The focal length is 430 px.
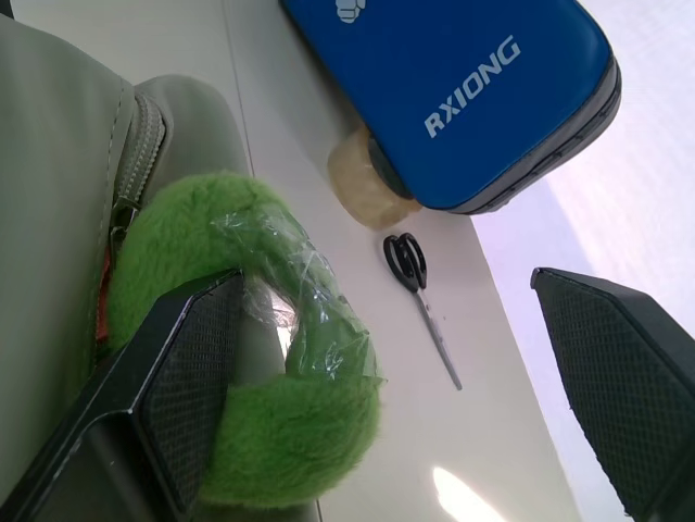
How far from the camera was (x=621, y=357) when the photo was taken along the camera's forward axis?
0.229 ft

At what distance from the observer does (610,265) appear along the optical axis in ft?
1.934

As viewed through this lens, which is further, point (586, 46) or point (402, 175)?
point (402, 175)

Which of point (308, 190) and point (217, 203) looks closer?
point (217, 203)

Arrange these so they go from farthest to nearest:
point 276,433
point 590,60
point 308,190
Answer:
point 308,190, point 590,60, point 276,433

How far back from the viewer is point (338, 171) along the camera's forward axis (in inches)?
16.86

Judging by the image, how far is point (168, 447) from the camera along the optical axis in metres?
0.064

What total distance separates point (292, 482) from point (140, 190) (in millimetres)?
79

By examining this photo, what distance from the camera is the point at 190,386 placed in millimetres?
71

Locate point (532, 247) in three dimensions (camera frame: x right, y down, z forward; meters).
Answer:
(0.285, -0.019, 0.641)

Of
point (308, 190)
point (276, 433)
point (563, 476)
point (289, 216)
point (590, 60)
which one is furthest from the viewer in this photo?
point (563, 476)

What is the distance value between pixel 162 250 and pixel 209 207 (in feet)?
0.047

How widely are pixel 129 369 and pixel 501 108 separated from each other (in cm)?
35.5

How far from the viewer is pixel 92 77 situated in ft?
0.339

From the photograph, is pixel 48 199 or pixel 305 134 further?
pixel 305 134

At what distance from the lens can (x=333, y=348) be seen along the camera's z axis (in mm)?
91

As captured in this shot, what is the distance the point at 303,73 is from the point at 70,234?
0.435 meters

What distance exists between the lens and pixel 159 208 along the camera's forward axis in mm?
97

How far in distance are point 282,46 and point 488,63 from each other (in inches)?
9.09

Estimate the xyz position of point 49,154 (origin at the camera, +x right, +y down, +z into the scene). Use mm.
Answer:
(-61, -22, 88)

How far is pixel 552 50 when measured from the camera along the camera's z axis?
322mm

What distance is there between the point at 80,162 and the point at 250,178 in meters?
0.038

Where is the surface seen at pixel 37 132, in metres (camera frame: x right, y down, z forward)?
(-0.063, -0.026, 0.087)
